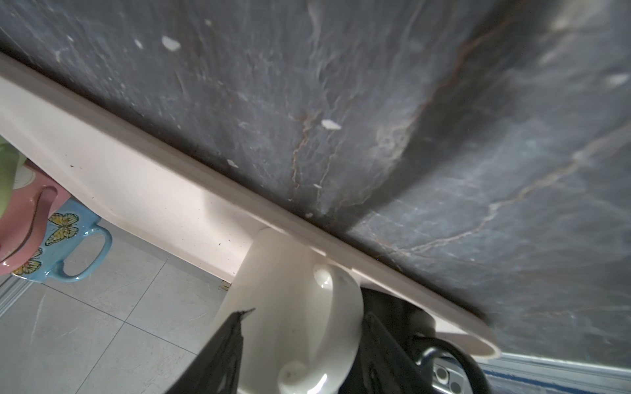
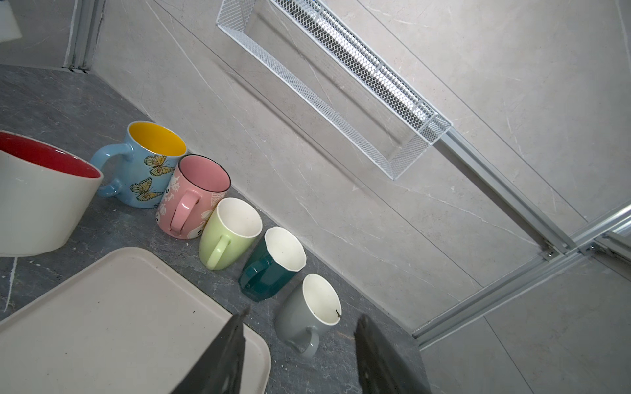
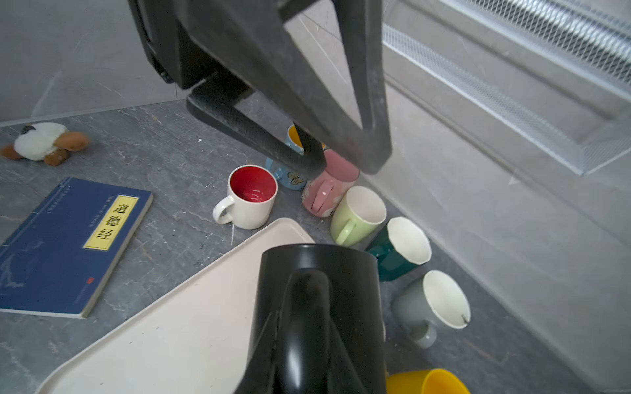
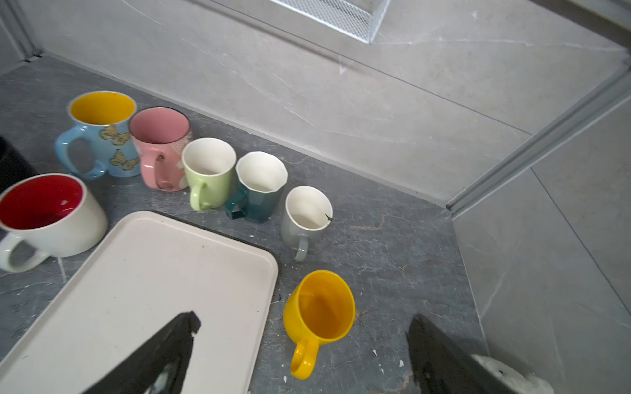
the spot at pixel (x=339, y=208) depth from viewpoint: 52 cm
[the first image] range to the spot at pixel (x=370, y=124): 7 cm
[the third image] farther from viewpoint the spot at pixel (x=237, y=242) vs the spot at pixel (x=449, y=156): the spot at pixel (x=449, y=156)
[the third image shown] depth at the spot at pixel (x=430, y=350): 40 cm
